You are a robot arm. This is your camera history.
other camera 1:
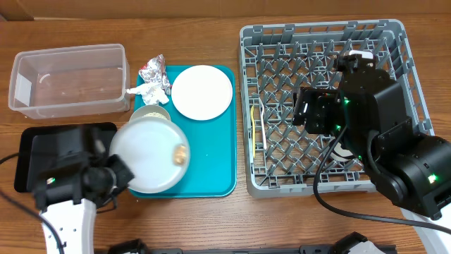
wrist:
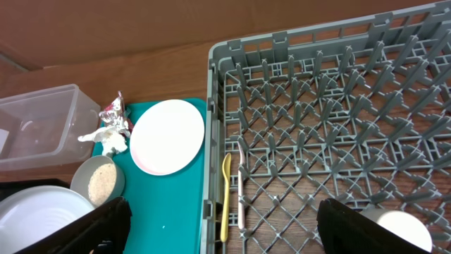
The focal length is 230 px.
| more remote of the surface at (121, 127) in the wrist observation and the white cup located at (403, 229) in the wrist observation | The surface at (121, 127) in the wrist observation |
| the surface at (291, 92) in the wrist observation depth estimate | 0.480 meters |
